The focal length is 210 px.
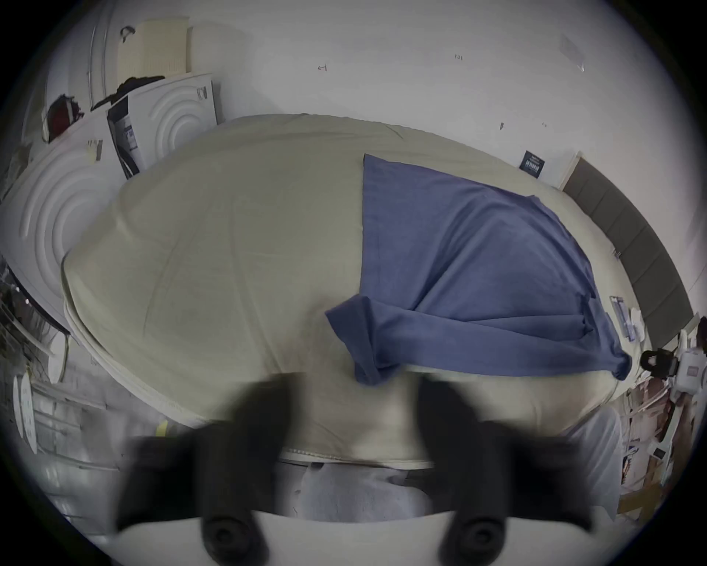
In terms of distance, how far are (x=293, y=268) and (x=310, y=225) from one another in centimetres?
7.6

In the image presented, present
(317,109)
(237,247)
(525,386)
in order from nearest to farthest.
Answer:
(525,386) < (237,247) < (317,109)

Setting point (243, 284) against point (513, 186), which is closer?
point (243, 284)

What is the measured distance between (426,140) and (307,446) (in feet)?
3.010

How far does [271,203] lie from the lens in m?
0.300

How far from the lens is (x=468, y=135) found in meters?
0.839

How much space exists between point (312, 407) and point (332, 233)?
20.7 cm

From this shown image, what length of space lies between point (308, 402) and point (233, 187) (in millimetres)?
379

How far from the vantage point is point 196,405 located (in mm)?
135

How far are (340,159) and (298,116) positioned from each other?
636 mm

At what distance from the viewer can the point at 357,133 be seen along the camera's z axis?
1.883 ft

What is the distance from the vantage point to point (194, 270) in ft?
0.711

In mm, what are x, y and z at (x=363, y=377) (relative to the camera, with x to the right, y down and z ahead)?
(8, 81, 170)

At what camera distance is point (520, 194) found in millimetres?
491

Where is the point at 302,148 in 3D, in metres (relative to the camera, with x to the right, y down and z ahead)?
(-0.128, -0.338, 0.444)

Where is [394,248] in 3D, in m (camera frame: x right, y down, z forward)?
(0.053, -0.046, 0.264)

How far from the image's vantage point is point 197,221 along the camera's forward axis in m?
0.268

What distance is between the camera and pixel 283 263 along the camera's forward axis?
23.5cm

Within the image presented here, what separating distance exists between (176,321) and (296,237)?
18.2cm

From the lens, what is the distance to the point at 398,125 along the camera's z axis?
0.821m

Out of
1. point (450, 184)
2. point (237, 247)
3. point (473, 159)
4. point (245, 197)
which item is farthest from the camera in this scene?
point (473, 159)

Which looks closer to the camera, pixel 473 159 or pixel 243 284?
pixel 243 284
